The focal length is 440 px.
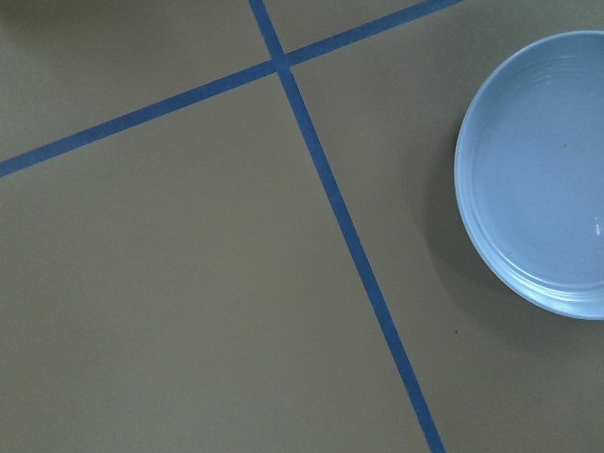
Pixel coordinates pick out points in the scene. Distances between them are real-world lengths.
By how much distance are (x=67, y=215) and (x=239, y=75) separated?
0.141 meters

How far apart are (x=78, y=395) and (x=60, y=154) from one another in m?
0.152

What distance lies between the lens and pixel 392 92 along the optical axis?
0.285 meters

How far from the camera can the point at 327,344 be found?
0.916 ft

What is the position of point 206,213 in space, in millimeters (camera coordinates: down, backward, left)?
(-10, -282, 62)

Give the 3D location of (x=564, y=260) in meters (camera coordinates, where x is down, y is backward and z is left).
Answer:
(0.020, -0.279, -0.167)

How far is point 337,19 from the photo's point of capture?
0.284 m

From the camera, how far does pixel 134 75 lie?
10.99 inches

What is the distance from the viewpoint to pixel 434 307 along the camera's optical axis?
0.282 metres

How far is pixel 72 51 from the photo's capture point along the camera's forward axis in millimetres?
275

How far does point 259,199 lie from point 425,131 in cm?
11.7

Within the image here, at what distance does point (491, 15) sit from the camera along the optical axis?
0.966 ft

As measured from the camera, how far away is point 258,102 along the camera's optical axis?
283 mm

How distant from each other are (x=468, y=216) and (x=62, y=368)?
0.269 m

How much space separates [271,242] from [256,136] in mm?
69

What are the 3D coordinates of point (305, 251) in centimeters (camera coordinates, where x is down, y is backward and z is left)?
(1.4, -28.2, -0.2)

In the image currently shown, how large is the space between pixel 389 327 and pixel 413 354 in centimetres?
2.3

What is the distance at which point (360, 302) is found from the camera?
0.281 metres
